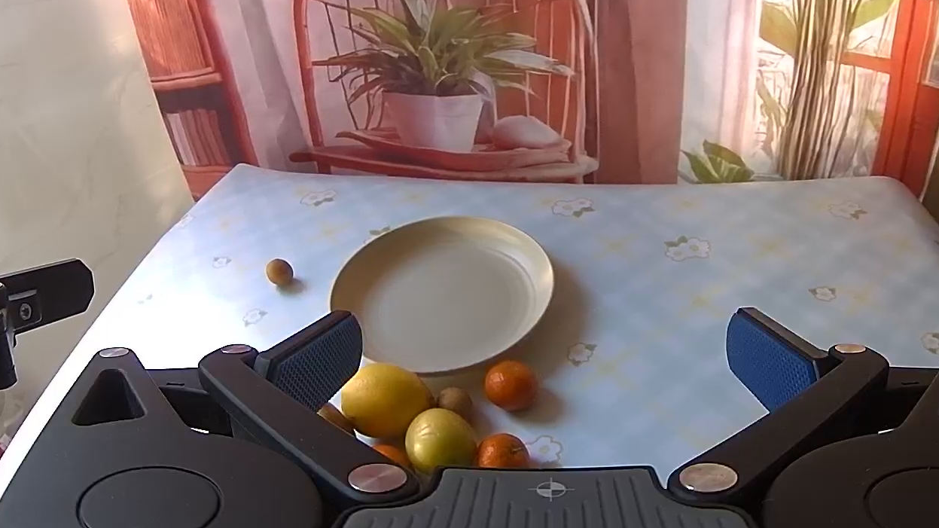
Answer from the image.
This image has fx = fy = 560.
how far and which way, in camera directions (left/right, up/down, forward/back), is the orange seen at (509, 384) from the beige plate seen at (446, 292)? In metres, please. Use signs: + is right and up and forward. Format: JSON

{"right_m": 0.063, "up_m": -0.043, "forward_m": -0.119}

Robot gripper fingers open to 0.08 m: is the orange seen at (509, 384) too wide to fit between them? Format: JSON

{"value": false}

